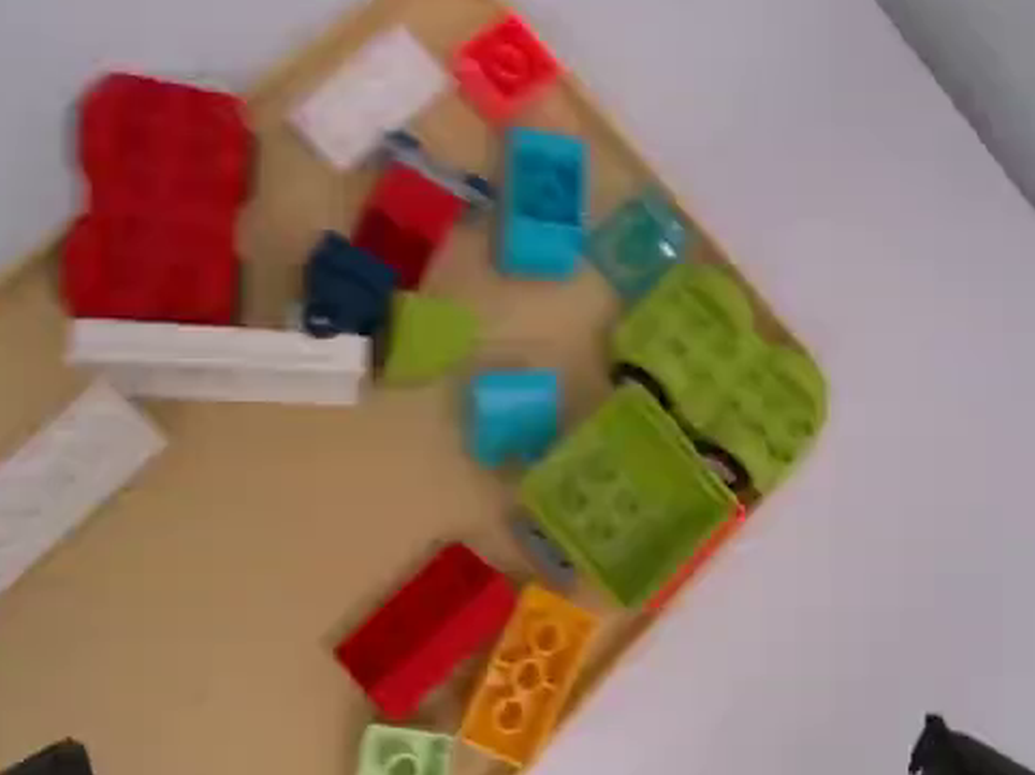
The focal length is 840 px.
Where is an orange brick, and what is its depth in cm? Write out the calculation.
Position in the image: (529, 675)
Edge pixels: (490, 756), (565, 600)
Apparent size = √((565 - 490)² + (756 - 600)²) = 173 px
Real size ≈ 6.5 cm
Distance = focal length · real size / apparent size = 840 · 6.5 / 173 = 31.6 cm
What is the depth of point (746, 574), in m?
0.372
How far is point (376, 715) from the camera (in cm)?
32.4
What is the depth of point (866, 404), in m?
0.397
